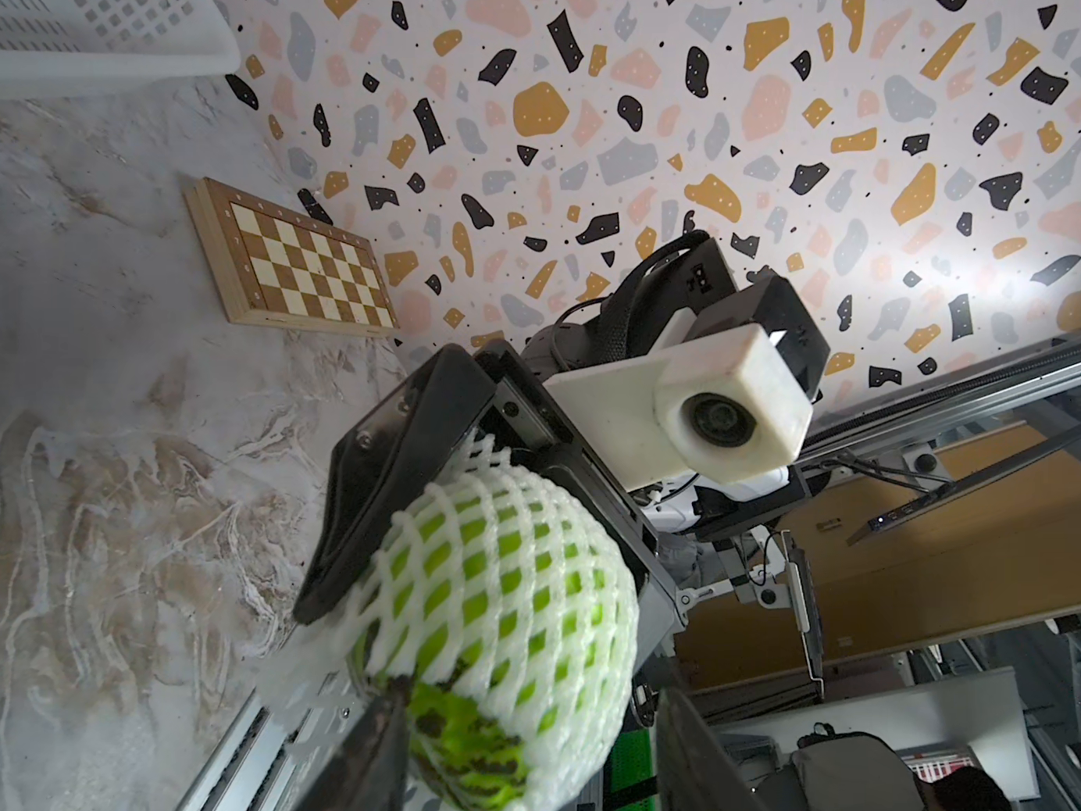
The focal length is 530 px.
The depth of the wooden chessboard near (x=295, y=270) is 0.533m.
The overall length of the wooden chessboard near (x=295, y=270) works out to 0.229m.
